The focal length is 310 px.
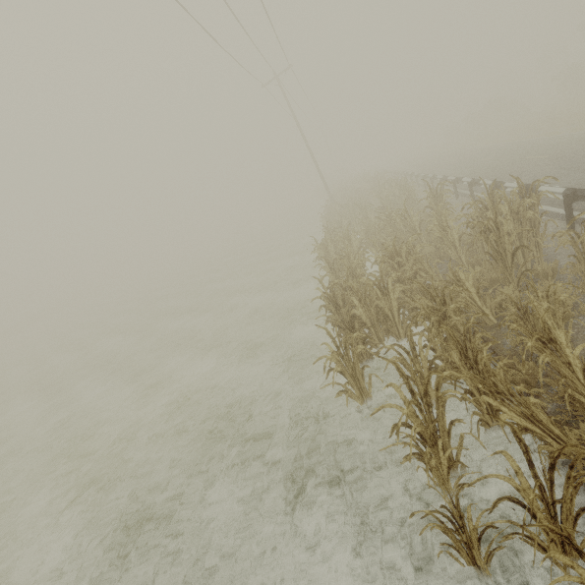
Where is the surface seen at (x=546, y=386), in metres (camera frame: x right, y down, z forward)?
(3.41, 1.27, 4.20)

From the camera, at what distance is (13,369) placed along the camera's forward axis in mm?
25485

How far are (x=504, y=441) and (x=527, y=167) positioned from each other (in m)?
14.4

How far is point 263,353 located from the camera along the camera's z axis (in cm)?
972

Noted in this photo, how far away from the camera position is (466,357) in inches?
152

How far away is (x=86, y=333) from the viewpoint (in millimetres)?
27431

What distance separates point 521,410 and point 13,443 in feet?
52.0

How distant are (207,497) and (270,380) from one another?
3080 millimetres

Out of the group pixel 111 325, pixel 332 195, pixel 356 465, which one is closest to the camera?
pixel 356 465

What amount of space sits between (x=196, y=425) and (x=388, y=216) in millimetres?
9393

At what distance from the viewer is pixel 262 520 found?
4680 mm

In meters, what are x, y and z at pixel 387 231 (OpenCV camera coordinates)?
(3.38, -2.15, 11.08)

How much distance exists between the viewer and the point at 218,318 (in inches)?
604

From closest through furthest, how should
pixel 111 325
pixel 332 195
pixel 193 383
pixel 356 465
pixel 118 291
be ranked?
pixel 356 465 → pixel 193 383 → pixel 111 325 → pixel 332 195 → pixel 118 291

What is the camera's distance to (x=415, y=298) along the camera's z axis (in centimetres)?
667

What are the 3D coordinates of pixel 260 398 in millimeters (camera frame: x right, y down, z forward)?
(-778, 2552, 7587)

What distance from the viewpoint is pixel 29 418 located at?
1358cm

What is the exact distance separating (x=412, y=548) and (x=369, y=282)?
4.30 meters

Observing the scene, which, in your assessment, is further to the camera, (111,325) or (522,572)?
(111,325)

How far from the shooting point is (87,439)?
951cm

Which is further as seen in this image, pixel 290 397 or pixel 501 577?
pixel 290 397

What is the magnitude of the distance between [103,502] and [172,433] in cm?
181

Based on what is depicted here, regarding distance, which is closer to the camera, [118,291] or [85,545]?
[85,545]
